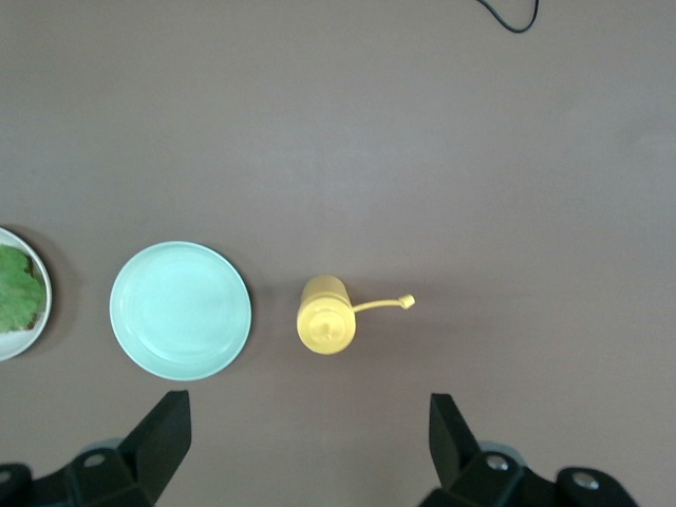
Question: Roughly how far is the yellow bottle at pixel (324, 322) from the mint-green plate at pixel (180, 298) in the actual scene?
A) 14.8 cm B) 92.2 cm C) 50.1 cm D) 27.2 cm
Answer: D)

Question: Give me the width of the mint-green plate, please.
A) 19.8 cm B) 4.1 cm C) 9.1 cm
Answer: A)

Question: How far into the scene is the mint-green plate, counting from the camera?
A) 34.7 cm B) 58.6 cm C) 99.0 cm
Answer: B)

